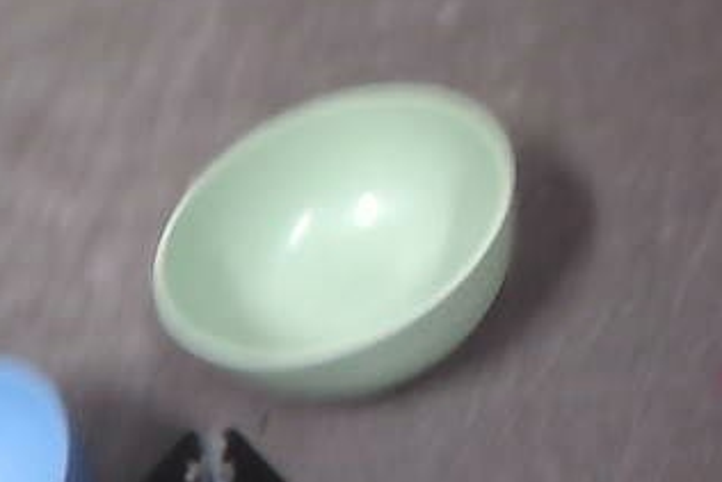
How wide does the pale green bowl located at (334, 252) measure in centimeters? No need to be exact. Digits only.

13

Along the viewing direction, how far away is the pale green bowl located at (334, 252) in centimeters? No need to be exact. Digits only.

41

